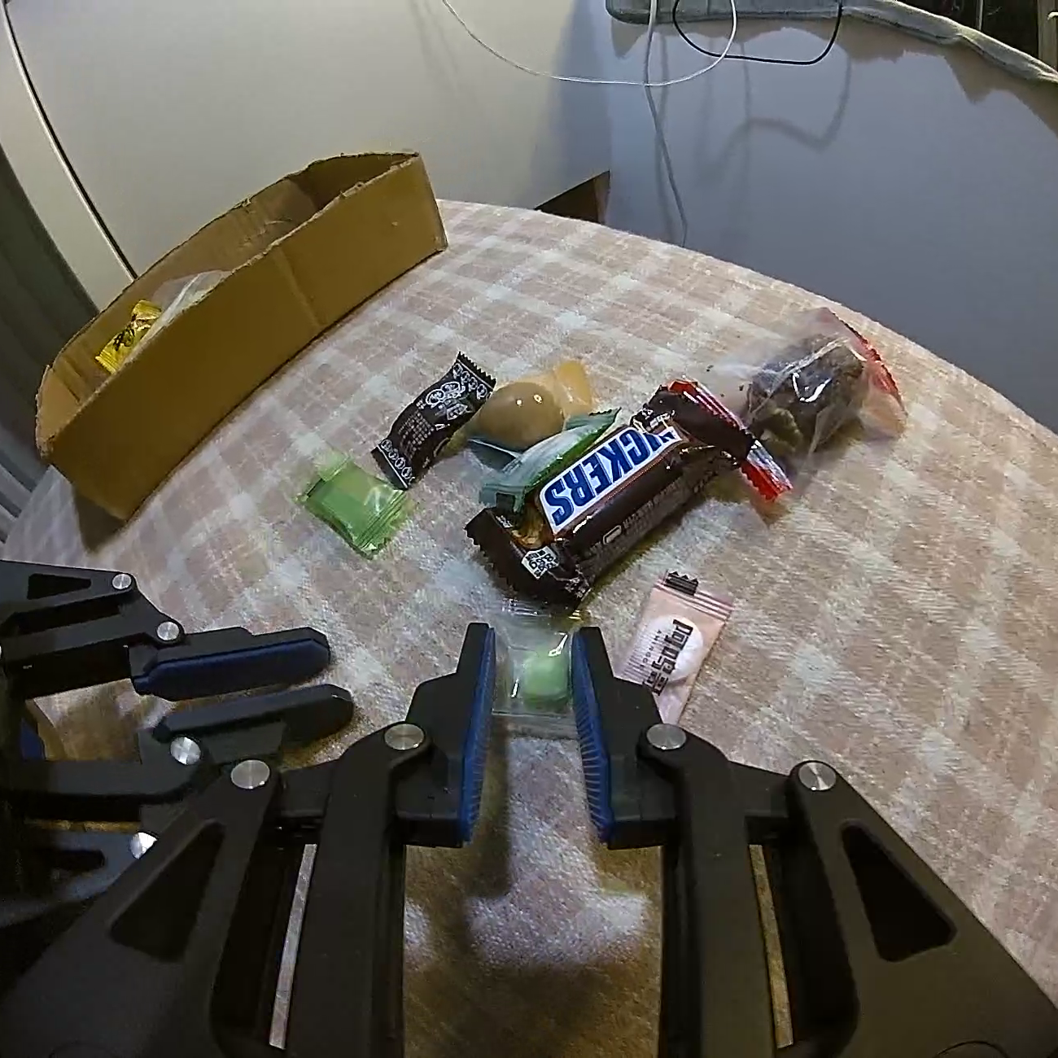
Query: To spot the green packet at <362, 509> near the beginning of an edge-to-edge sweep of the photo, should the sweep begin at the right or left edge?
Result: Left
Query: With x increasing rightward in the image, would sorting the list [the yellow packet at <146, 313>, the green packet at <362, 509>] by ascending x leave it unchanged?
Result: Yes
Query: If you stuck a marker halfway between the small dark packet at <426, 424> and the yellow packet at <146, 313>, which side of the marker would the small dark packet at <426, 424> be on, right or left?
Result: Right
